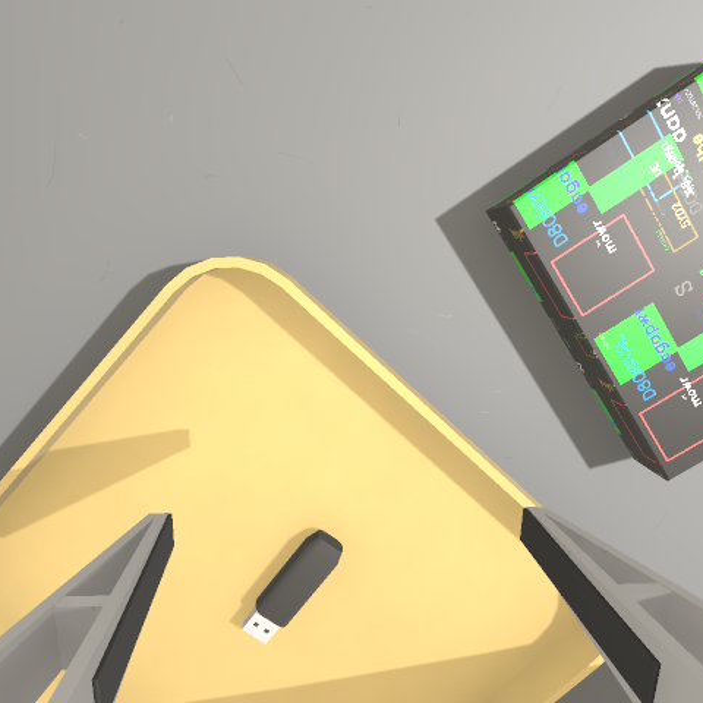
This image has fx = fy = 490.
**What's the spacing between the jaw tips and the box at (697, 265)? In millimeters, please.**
Approximately 148 millimeters.

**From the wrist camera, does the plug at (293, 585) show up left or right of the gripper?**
Left.

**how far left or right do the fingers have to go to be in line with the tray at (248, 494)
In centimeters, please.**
Left 2.9 centimeters.

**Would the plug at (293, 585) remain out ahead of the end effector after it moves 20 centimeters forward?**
No.

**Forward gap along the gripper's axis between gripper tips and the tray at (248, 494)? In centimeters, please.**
Approximately 9.6 centimeters.

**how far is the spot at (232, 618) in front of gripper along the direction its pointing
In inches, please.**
Approximately 3.8 inches.

